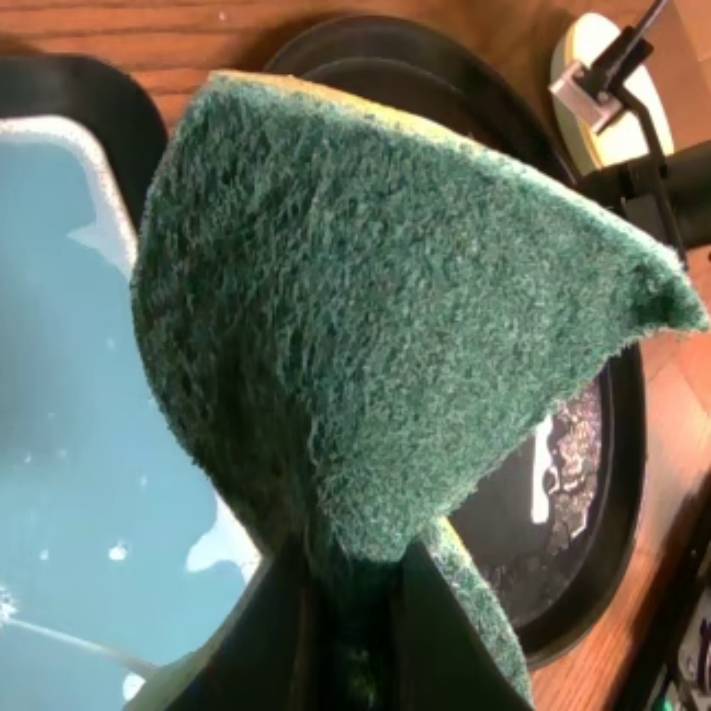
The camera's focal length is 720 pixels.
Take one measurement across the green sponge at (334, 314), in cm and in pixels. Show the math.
Actual size ≈ 5.6 cm
Endpoints: (188, 449), (505, 158)
Size in the image = √((505 − 188)² + (449 − 158)²) = 430 px
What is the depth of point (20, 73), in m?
0.254
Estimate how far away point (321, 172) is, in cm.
8.5
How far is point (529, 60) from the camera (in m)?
0.570
